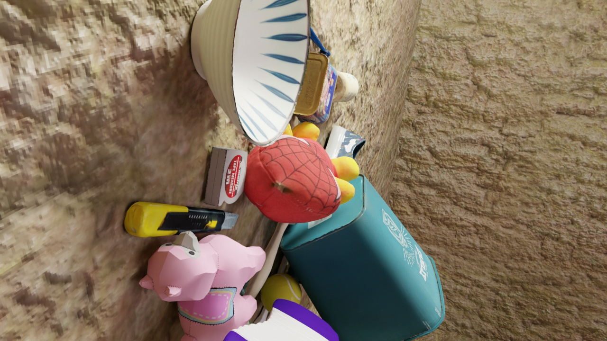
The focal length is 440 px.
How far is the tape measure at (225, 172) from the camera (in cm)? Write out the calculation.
Edges: (227, 148), (219, 206)
Actual size ≈ 6.4 cm
Size in pixels = √((227 - 219)² + (206 - 148)²) = 59 px
Depth = focal length · actual size / size in pixels = 440 · 6.4 / 59 = 47.7 cm
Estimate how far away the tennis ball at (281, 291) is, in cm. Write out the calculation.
Edges: (260, 292), (301, 292)
Actual size ≈ 6.6 cm
Size in pixels = 301 - 260 = 41 px
Depth = focal length · actual size / size in pixels = 440 · 6.6 / 41 = 70.8 cm
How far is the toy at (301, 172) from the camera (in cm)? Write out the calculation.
Edges: (246, 172), (359, 172)
Actual size ≈ 14.9 cm
Size in pixels = 359 - 246 = 113 px
Depth = focal length · actual size / size in pixels = 440 · 14.9 / 113 = 58.0 cm
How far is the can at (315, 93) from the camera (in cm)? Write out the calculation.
Edges: (324, 54), (308, 121)
Actual size ≈ 10.5 cm
Size in pixels = √((324 - 308)² + (121 - 54)²) = 69 px
Depth = focal length · actual size / size in pixels = 440 · 10.5 / 69 = 67.0 cm
